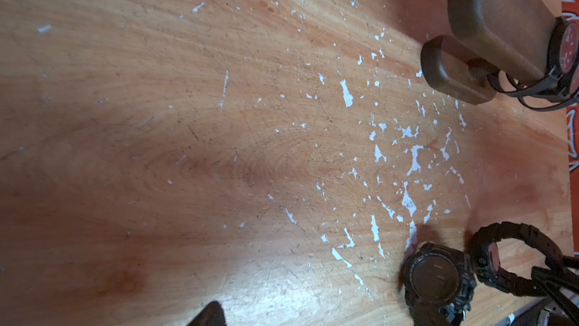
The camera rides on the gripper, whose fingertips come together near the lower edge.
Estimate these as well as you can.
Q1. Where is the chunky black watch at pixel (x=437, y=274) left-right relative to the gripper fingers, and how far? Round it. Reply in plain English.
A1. Around 4 inches right.

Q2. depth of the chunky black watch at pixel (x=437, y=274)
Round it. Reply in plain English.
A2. Roughly 8 inches.

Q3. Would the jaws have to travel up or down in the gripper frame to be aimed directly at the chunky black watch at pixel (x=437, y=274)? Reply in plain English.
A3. Shift down.

